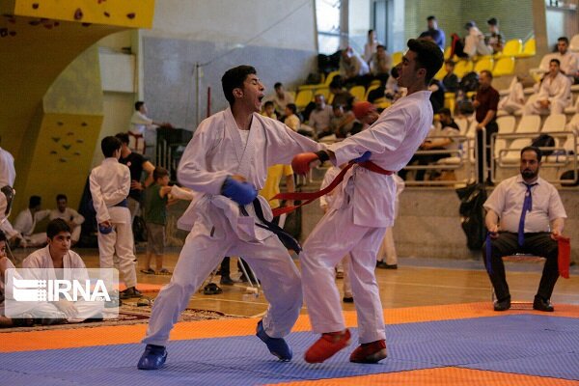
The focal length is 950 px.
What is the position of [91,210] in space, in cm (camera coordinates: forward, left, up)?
(1752, 365, -33)

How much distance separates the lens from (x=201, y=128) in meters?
5.05

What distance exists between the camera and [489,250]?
8109 mm

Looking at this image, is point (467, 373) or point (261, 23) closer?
point (467, 373)

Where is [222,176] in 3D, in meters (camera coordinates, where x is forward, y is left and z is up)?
(4.84, 0.34, 0.09)

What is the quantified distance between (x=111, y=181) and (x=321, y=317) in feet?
13.5

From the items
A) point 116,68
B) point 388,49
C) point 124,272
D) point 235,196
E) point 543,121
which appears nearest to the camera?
point 235,196

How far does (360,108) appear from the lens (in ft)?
19.6

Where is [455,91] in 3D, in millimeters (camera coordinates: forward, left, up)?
(16906, -2957, 1808)

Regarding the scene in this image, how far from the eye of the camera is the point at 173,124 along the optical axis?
1984 cm

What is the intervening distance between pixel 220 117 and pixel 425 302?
416 centimetres

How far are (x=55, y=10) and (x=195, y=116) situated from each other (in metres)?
7.43

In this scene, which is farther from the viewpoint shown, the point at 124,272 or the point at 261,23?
the point at 261,23

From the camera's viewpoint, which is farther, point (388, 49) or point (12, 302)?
point (388, 49)

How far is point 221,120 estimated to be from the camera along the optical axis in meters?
5.12

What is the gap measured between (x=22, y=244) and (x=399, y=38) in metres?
10.7

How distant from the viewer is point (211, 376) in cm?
470

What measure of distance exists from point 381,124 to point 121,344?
2.14 metres

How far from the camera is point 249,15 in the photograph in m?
20.9

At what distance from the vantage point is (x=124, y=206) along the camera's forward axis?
8883 mm

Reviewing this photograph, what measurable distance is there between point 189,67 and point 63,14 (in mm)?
7292

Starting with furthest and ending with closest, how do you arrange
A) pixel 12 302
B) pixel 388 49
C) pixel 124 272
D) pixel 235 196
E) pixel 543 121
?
pixel 388 49 > pixel 543 121 > pixel 124 272 > pixel 12 302 > pixel 235 196

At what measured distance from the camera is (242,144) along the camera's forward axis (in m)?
5.10
